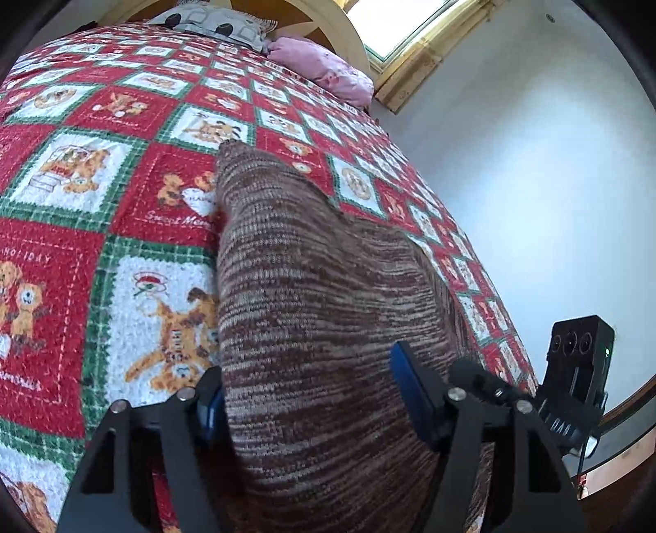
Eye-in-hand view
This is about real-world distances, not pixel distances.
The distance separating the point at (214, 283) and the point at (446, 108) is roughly 2.28 metres.
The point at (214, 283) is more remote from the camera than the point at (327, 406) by 0.04 metres.
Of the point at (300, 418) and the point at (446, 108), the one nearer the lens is the point at (300, 418).
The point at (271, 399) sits 0.07 metres from the camera.
